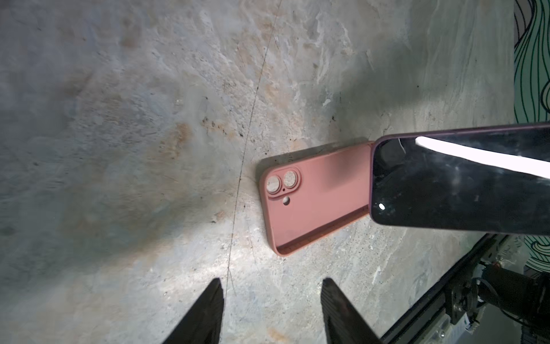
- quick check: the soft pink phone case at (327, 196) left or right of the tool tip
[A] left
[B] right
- B
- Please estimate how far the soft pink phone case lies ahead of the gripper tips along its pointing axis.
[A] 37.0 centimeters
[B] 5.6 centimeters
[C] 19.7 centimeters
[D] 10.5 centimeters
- D
